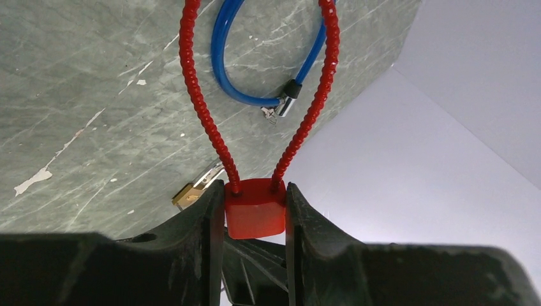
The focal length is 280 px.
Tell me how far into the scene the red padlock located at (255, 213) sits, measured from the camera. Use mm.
142 mm.
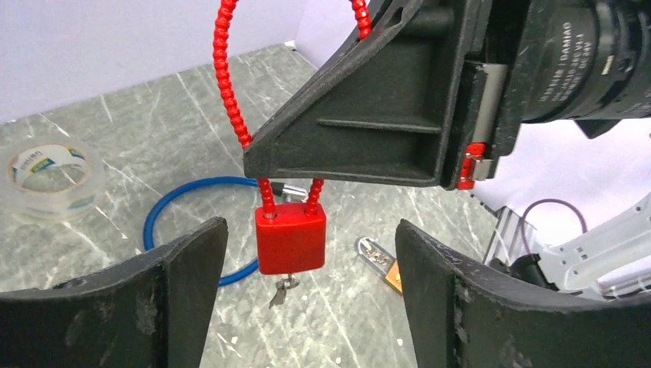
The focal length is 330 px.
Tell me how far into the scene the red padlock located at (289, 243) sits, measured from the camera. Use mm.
154 mm.
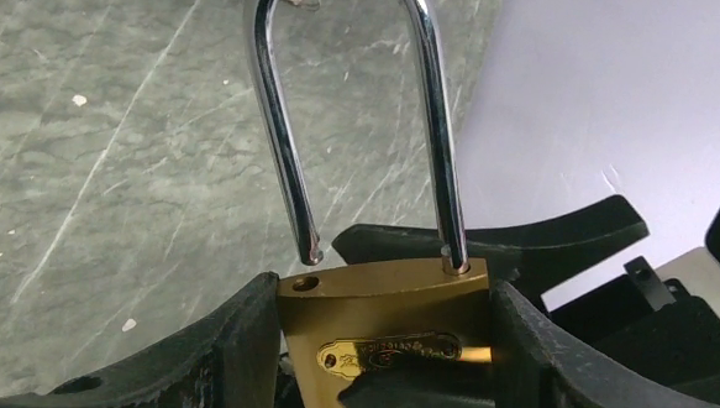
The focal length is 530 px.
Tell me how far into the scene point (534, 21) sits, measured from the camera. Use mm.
699 mm.
